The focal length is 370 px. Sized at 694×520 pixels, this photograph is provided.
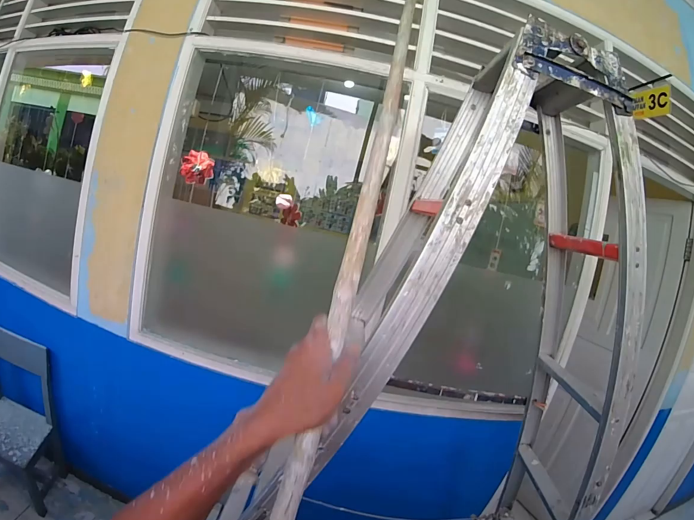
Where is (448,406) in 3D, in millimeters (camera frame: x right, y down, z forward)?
(359, 520, 1182)

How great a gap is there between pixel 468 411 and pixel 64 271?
1.625m

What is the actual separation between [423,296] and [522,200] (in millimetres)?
3284

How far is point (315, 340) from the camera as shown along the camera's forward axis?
35.7 centimetres

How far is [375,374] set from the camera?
0.480 meters

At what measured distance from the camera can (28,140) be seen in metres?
3.166

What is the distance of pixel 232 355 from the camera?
3.945ft

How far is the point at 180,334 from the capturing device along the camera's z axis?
1177 millimetres

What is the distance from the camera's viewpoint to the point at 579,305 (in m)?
1.156

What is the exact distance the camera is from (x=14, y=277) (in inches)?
47.50

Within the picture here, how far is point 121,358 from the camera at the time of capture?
1.167 metres

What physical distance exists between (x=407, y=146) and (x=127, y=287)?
41.71 inches

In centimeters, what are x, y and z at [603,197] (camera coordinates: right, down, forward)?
(94.7, -19.3, 109.2)

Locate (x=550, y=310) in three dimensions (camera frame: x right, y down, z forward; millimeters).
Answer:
(494, 135, 789)

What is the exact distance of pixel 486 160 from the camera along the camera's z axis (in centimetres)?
44.9
